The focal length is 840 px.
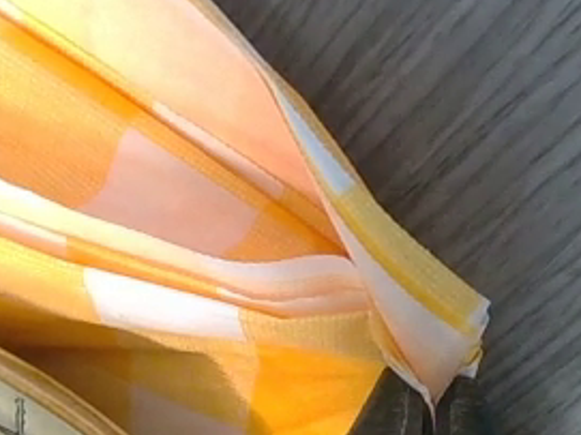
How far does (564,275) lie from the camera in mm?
131

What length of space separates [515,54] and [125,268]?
76 millimetres

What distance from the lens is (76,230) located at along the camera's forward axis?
0.506ft

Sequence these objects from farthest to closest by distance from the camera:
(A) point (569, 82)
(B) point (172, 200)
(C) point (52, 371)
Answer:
1. (C) point (52, 371)
2. (B) point (172, 200)
3. (A) point (569, 82)

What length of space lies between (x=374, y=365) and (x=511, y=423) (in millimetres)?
27

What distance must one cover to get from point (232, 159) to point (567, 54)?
2.23 inches

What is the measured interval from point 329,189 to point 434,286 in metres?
0.023

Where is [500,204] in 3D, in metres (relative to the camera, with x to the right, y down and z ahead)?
(0.034, -0.002, 0.132)

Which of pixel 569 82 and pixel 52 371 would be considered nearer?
pixel 569 82

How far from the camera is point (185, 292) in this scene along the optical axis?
0.492ft

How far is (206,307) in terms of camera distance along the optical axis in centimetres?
14.9

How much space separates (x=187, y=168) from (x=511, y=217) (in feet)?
0.179

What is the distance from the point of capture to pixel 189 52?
14.1cm

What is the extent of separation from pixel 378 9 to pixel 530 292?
5.1 centimetres

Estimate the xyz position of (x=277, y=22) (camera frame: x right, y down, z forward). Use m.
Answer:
(-0.001, -0.031, 0.140)

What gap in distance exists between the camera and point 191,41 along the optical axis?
0.141 meters

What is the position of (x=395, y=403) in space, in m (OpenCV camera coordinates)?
(0.015, 0.027, 0.119)

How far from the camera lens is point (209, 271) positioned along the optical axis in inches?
5.80

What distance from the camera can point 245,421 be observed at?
6.23 inches

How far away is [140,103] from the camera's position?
0.147 metres

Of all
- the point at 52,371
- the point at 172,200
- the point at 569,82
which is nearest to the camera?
the point at 569,82
